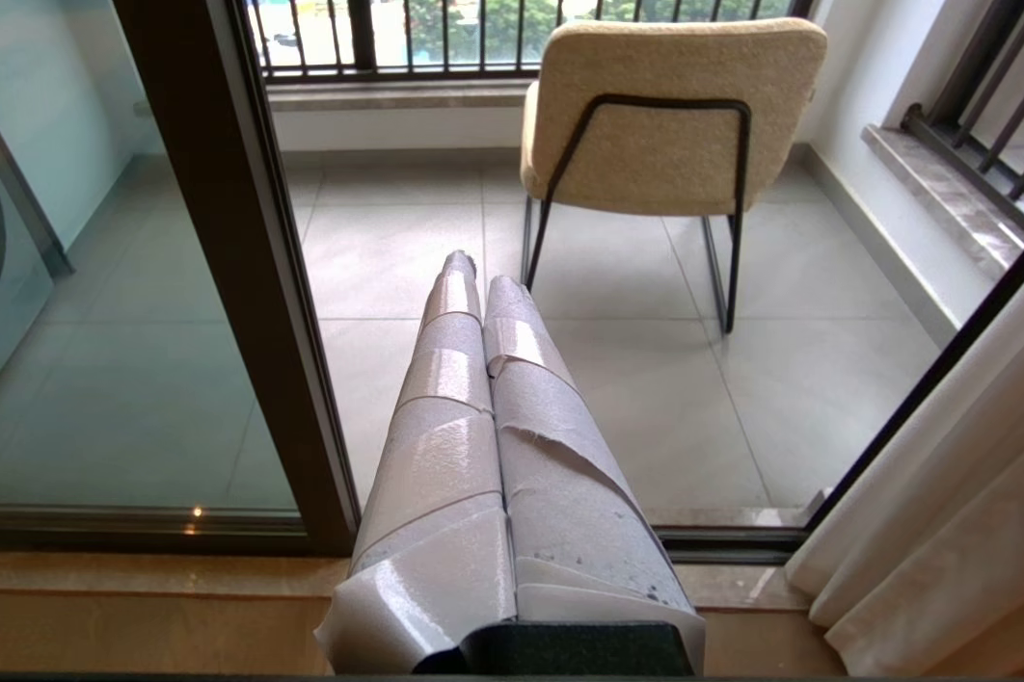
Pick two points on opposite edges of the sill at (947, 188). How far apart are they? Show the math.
Actual size: about 11.1 cm
Edges: (925, 209), (961, 176)
Apparent size = sqrt((961 - 925)^2 + (209 - 176)^2) = 49 px
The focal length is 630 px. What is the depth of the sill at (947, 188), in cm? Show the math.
Depth = focal length * actual size / apparent size = 630 * 11.1 / 49 = 142.7 cm
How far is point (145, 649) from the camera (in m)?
1.092
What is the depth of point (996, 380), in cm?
59.7
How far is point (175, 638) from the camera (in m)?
1.106
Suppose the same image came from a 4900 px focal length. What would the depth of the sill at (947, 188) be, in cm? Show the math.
Depth = focal length * actual size / apparent size = 4900 * 11.1 / 49 = 1110.0 cm
